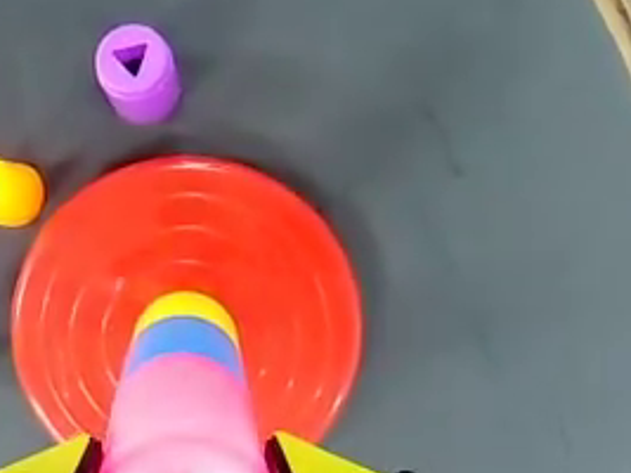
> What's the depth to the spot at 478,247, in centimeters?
26.9 cm
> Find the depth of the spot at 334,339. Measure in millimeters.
227 mm
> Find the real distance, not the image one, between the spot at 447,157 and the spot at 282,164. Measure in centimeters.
9.1 cm
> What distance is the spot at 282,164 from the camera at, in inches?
9.6 in
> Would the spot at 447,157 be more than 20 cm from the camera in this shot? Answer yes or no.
yes
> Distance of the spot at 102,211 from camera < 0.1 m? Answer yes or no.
no
